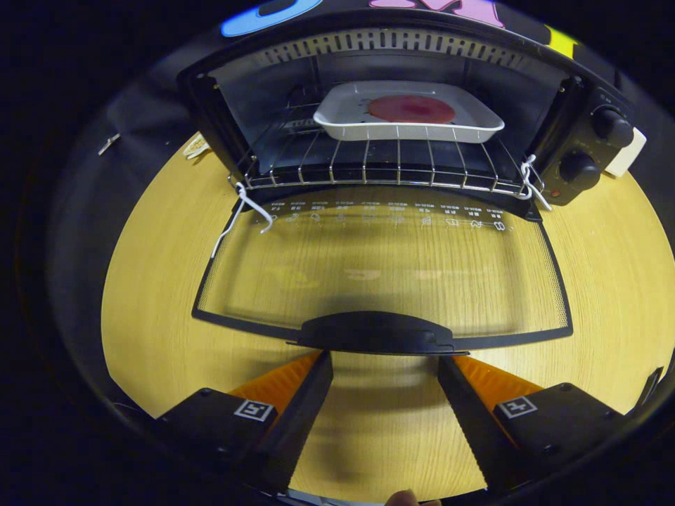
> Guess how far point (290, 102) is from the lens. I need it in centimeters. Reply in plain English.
Point (290, 102) has a depth from the camera of 23.1 cm.
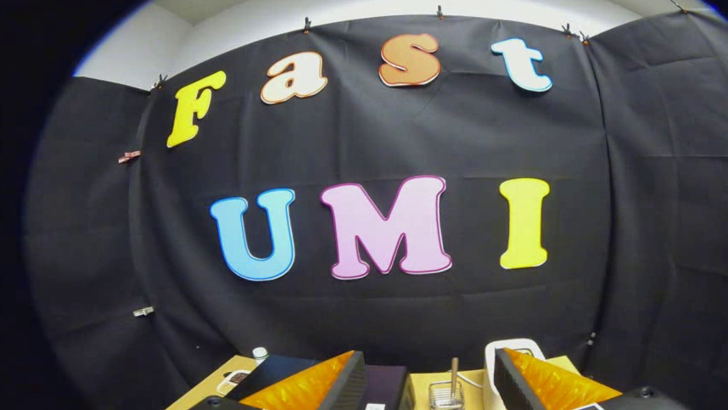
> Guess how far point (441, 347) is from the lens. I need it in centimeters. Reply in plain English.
Point (441, 347) has a depth from the camera of 74.0 cm.
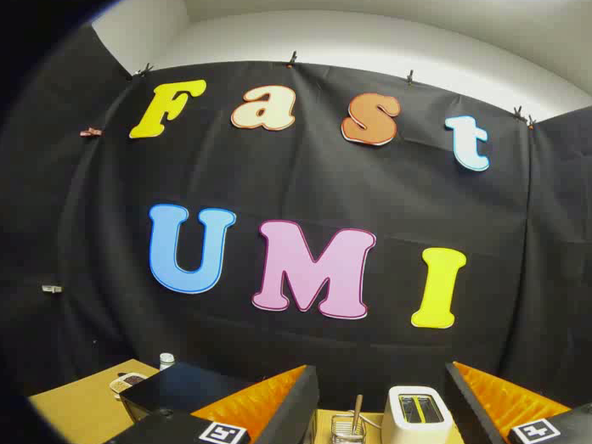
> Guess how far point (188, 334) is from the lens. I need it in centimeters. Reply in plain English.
Point (188, 334) has a depth from the camera of 82.7 cm.
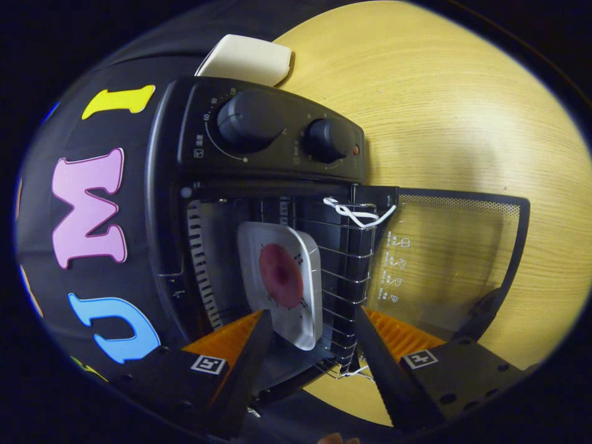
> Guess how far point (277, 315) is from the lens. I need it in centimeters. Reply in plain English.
Point (277, 315) has a depth from the camera of 22.4 cm.
